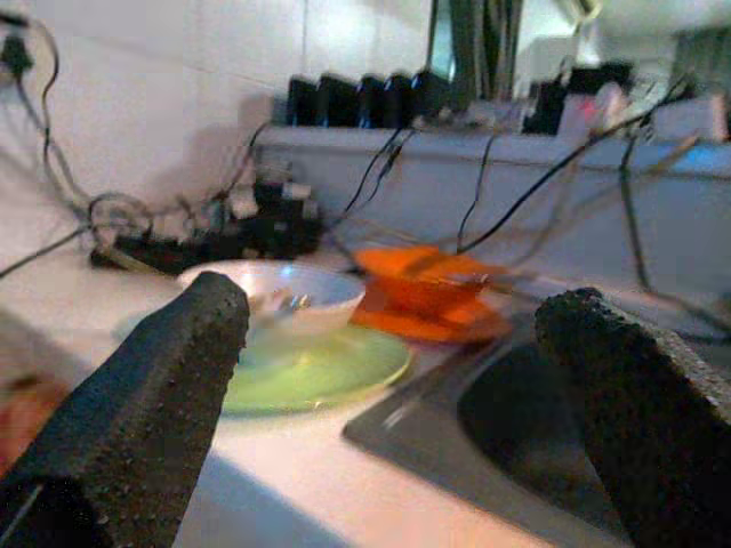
The camera sees the spot at pixel (447,236) at a depth of 72.0 cm.
Straight-line distance, the spot at pixel (243,246) to the spot at pixel (63,226): 28.2 cm.
Depth comparison of the spot at pixel (155,317) and the spot at pixel (308,112): the farther is the spot at pixel (308,112).
By my estimate, the spot at pixel (378,472) is 27.2 cm from the camera.
The nearer to the camera, of the spot at pixel (243,246) and the spot at pixel (361,106), is the spot at pixel (243,246).
Measured point to point, the spot at pixel (447,236) and the spot at pixel (308,112) are 40.7 cm apart.
